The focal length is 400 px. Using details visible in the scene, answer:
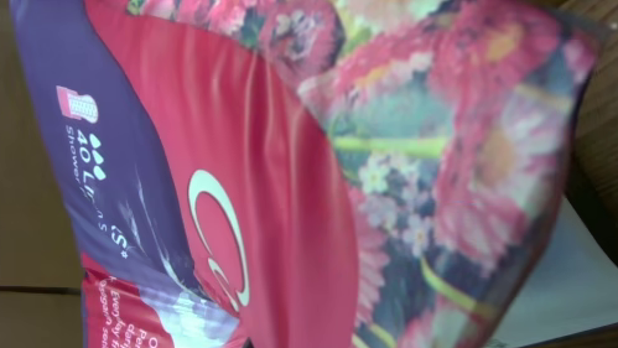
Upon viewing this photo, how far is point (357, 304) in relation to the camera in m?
0.064

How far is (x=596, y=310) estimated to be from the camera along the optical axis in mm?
169

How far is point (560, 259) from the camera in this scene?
0.474ft

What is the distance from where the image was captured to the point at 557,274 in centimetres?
15.0

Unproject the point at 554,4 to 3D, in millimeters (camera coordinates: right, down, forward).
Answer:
(135, -93, 219)

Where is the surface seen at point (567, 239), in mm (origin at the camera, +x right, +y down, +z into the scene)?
(94, 24, 142)

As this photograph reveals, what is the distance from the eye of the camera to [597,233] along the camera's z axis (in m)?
0.186

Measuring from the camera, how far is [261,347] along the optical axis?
7.2 cm

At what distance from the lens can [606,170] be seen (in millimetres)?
189

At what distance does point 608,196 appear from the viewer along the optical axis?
7.32 inches

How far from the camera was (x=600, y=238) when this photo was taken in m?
0.185
